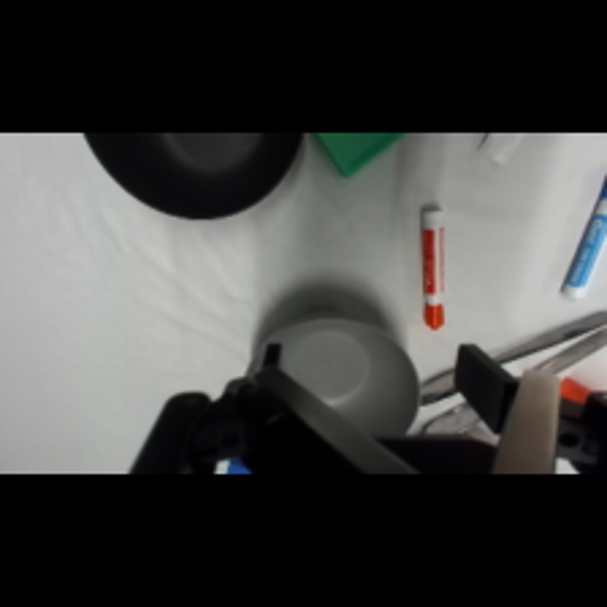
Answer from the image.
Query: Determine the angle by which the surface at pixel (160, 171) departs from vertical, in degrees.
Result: roughly 31°
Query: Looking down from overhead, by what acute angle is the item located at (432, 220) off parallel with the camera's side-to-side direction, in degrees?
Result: roughly 82°
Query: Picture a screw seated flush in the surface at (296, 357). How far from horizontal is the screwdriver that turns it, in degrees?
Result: roughly 87°
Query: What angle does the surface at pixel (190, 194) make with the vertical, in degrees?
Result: roughly 24°
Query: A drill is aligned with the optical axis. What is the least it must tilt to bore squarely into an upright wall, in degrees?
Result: roughly 70°
